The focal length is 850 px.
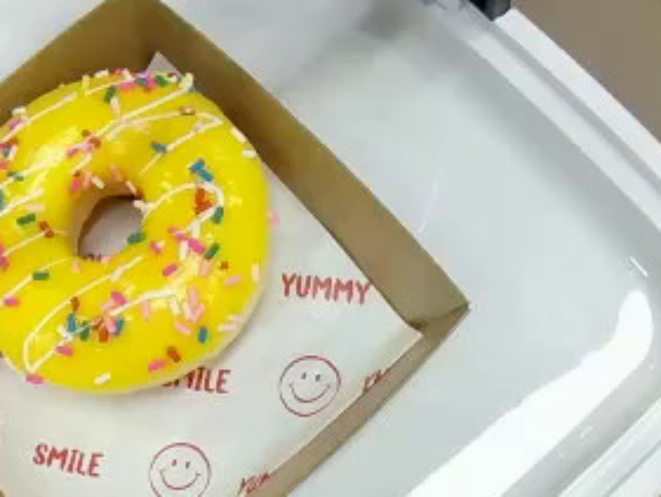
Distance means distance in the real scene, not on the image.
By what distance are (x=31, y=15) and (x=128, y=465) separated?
16.4 cm

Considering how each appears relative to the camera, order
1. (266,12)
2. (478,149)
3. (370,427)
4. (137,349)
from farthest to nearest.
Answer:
1. (266,12)
2. (478,149)
3. (370,427)
4. (137,349)

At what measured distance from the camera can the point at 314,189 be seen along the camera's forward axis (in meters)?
0.24

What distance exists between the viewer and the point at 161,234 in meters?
0.22

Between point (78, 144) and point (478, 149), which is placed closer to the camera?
point (78, 144)

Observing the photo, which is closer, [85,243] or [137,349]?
[137,349]

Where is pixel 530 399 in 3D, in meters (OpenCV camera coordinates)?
(0.057, 0.041, 0.234)

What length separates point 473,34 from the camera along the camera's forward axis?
0.25m

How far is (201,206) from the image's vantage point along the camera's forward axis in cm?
22.1

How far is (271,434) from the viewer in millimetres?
236

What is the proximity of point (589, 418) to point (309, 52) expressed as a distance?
0.14 meters

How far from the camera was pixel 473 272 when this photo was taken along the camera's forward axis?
0.25 metres

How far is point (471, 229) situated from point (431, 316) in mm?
32

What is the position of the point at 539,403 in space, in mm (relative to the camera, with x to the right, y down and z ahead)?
(60, 42, 234)

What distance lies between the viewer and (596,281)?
0.24 m

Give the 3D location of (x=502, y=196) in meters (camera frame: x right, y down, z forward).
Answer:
(0.051, -0.016, 0.251)

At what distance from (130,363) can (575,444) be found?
0.12 m

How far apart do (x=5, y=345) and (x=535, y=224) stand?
15.5 cm

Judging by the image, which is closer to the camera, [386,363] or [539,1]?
[386,363]

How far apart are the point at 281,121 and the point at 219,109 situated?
27 mm

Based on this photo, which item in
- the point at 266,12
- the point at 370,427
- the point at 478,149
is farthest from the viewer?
the point at 266,12

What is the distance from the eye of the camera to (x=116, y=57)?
0.839ft

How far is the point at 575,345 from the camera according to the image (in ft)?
0.78
